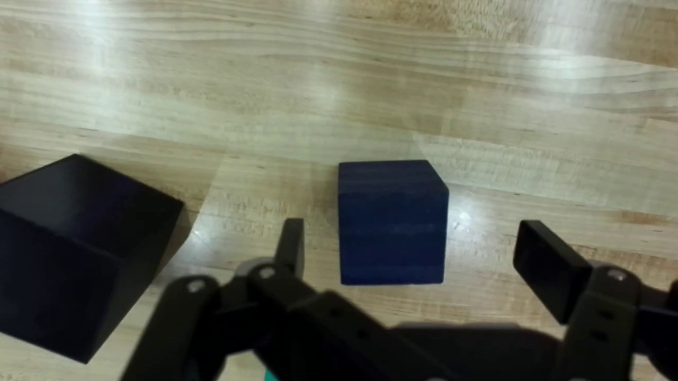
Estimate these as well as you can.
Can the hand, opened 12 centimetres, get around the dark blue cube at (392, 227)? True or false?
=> True
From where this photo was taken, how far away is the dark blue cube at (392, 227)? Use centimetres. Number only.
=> 18.0
